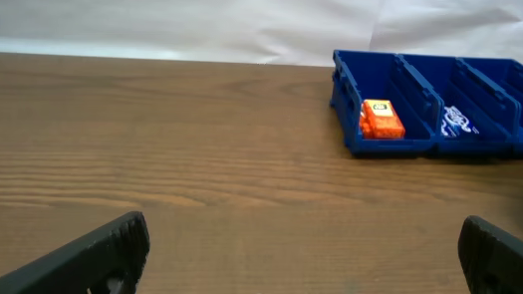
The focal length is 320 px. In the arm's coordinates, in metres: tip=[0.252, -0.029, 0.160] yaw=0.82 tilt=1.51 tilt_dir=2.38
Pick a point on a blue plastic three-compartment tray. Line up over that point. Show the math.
Blue plastic three-compartment tray: pixel (508, 100)
Going straight down, the gripper lands: below the image
Offset right in the image ≈ 0.249 m
Offset up in the image ≈ 0.299 m
Image right, in the arm's axes = (cos(yaw), sin(yaw)) = (cos(0.82), sin(0.82)) = (0.682, 0.731)
Image up, in the arm's axes = (-sin(yaw), cos(yaw)) = (-0.731, 0.682)
Move = offset right · image right + offset up · image up = 0.249 · (0.682, 0.731) + 0.299 · (-0.731, 0.682) = (-0.049, 0.386) m
Goal = tip + move = (0.252, -0.029) + (-0.049, 0.386) = (0.203, 0.357) m
Length of the move = √((-0.049)² + 0.386²) = 0.389 m
Lined up already (within 0.02 m)? 0.389 ≥ 0.02, so no
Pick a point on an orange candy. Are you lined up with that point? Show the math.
Orange candy: pixel (382, 120)
Going straight down, the gripper lands: below the image
Offset right in the image ≈ 0.097 m
Offset up in the image ≈ 0.277 m
Image right, in the arm's axes = (cos(yaw), sin(yaw)) = (cos(0.82), sin(0.82)) = (0.682, 0.731)
Image up, in the arm's axes = (-sin(yaw), cos(yaw)) = (-0.731, 0.682)
Move = offset right · image right + offset up · image up = 0.097 · (0.682, 0.731) + 0.277 · (-0.731, 0.682) = (-0.136, 0.260) m
Goal = tip + move = (0.252, -0.029) + (-0.136, 0.260) = (0.116, 0.231) m
Length of the move = √((-0.136)² + 0.260²) = 0.293 m
Lined up (within 0.02 m)? 0.293 ≥ 0.02, so no
